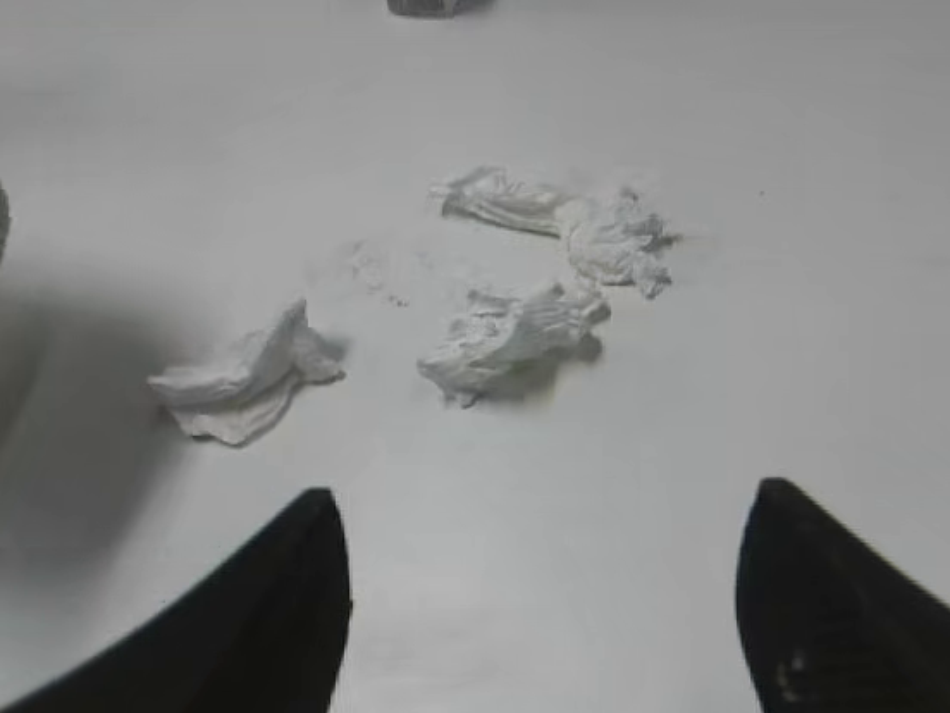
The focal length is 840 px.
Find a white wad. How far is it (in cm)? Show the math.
Pixel: (228, 400)
Endpoints: (177, 421), (324, 341)
Size in the image = √((324 − 177)² + (421 − 341)²) = 167 px
True size ≈ 6.8 cm
Distance from the camera = focal length × true size / size in the image = 840 × 6.8 / 167 = 34.2 cm
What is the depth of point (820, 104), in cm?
41.7
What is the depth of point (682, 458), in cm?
33.1
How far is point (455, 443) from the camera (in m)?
0.344
